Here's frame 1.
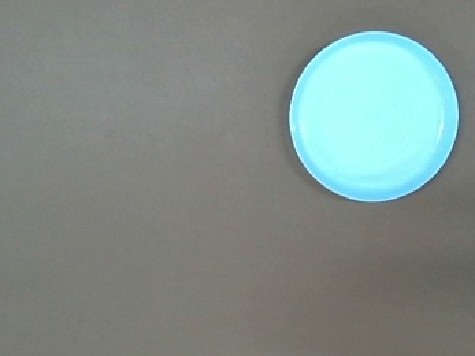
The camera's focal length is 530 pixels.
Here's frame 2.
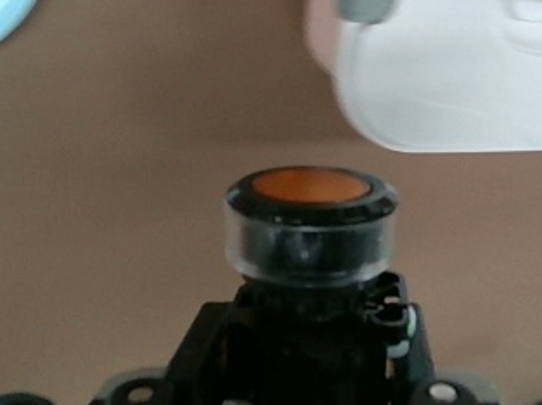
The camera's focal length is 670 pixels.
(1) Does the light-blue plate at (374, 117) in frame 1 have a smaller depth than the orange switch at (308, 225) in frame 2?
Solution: No
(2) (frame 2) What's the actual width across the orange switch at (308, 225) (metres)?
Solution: 0.033 m
